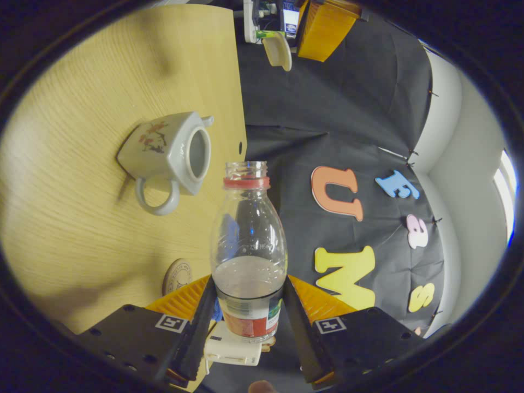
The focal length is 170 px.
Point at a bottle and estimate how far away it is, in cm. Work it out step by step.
Pixel: (249, 249)
Edge pixels: (211, 251), (286, 251)
Span in the image = 286 - 211 = 75 px
Real span ≈ 5.1 cm
Distance = focal length * real span / span in the image = 170 * 5.1 / 75 = 11.6 cm
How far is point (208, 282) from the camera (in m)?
0.12
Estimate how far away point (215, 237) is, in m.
0.11
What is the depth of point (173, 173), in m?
0.13
